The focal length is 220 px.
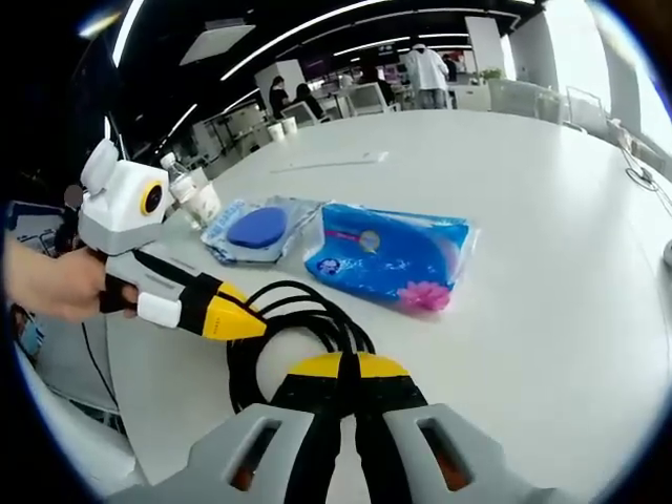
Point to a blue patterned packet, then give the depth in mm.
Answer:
[394,257], 180 mm

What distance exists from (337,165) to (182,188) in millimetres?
314

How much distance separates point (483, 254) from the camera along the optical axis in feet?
0.548

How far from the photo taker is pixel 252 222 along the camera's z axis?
0.297 metres

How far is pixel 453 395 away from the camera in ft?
0.330

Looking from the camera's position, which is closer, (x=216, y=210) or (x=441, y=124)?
(x=216, y=210)

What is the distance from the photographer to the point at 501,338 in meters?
0.114

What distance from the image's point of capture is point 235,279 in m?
0.232

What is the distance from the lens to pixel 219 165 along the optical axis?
4.122m

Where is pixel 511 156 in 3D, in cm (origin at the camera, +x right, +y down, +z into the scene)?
(29.2, -17.5, 28.4)

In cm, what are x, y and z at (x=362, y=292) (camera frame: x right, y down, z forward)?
(1.2, 2.9, 17.2)

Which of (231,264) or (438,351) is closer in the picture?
(438,351)

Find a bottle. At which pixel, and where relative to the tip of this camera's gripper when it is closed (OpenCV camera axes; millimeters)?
[194, 200], offset (-268, -150, 174)

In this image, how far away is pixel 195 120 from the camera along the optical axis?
3534 mm

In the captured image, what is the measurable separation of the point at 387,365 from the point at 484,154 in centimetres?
38.5

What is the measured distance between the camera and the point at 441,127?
46.7 centimetres

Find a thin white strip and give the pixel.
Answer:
(327,163)

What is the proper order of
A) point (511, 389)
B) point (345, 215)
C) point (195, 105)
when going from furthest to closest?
point (195, 105)
point (345, 215)
point (511, 389)

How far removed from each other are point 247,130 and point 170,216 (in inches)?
184.03

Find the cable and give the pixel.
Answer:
(275, 330)

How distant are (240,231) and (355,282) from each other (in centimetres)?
20.2
